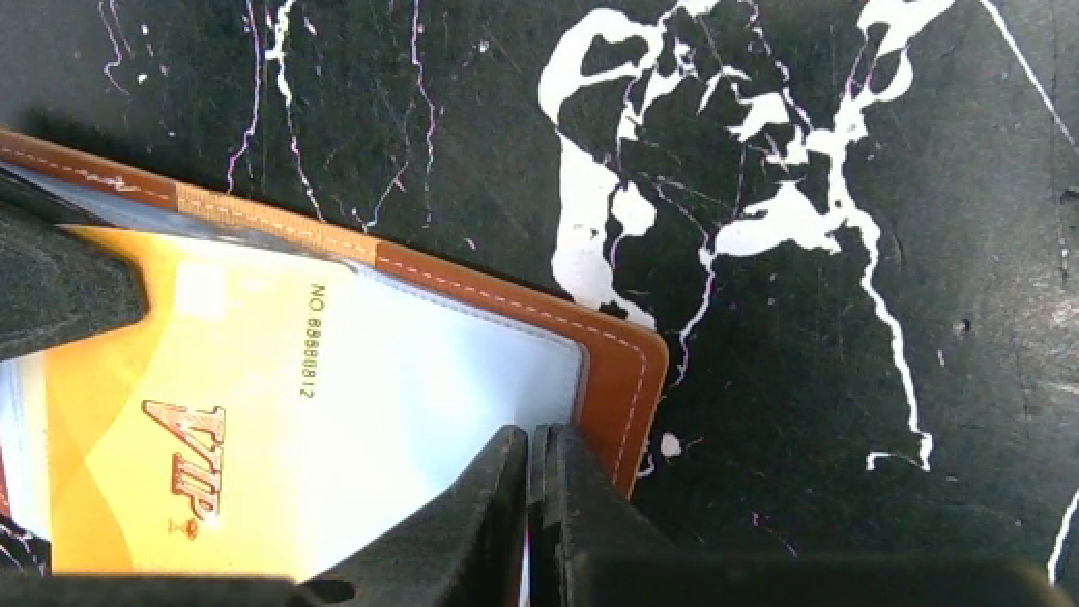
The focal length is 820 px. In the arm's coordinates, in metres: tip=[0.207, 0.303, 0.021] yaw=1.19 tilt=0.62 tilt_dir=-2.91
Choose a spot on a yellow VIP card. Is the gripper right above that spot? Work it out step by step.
Yellow VIP card: pixel (193, 431)
Where the gripper would land: (534, 435)
Offset right in the picture ≈ -0.070 m
Offset up in the picture ≈ -0.008 m
Picture right, in the arm's axes = (cos(yaw), sin(yaw)) = (cos(1.19), sin(1.19)) = (0.372, 0.928)
Picture up, in the arm's axes = (-sin(yaw), cos(yaw)) = (-0.928, 0.372)
Move = offset right × picture right + offset up × picture up = -0.070 × (0.372, 0.928) + (-0.008) × (-0.928, 0.372) = (-0.019, -0.068) m
Target = tip + move = (0.207, 0.303) + (-0.019, -0.068) = (0.188, 0.235) m
Length of the move = √((-0.019)² + (-0.068)²) = 0.071 m
Lined up (within 0.02 m)? 0.071 ≥ 0.02, so no
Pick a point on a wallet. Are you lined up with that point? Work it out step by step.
Wallet: pixel (626, 359)
Where the gripper would land: (534, 435)
Offset right in the picture ≈ 0.017 m
Offset up in the picture ≈ 0.017 m
Picture right, in the arm's axes = (cos(yaw), sin(yaw)) = (cos(1.19), sin(1.19)) = (0.372, 0.928)
Picture up, in the arm's axes = (-sin(yaw), cos(yaw)) = (-0.928, 0.372)
Move = offset right × picture right + offset up × picture up = 0.017 × (0.372, 0.928) + 0.017 × (-0.928, 0.372) = (-0.009, 0.022) m
Target = tip + move = (0.207, 0.303) + (-0.009, 0.022) = (0.198, 0.325) m
Length of the move = √((-0.009)² + 0.022²) = 0.024 m
Lined up (within 0.02 m)? 0.024 ≥ 0.02, so no
